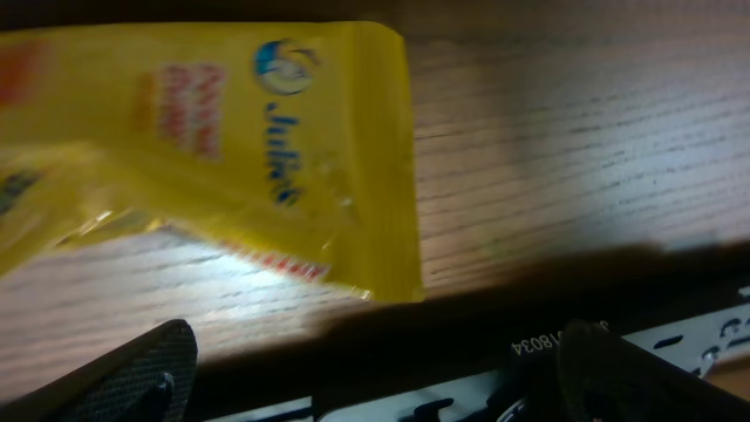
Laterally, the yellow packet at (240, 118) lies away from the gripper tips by 0.024 meters to the left.
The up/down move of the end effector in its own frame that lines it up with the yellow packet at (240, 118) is 0.057 meters up.
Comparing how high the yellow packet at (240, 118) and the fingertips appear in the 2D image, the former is higher.
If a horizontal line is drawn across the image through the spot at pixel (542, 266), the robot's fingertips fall below it.
